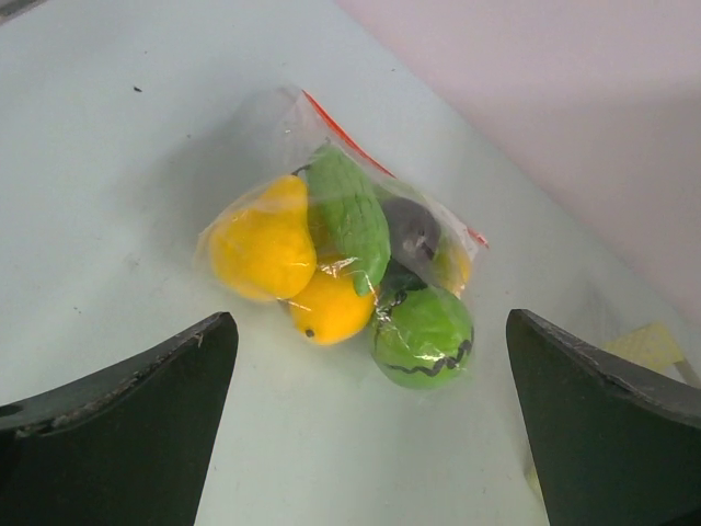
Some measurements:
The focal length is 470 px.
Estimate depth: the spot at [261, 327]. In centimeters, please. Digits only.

36.4

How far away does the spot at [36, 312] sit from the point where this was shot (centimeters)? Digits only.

28.8

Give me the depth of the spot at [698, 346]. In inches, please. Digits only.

32.9

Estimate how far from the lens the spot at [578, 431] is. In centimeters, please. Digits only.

9.4

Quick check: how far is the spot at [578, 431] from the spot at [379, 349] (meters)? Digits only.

0.274

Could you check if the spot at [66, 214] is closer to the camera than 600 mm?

Yep.

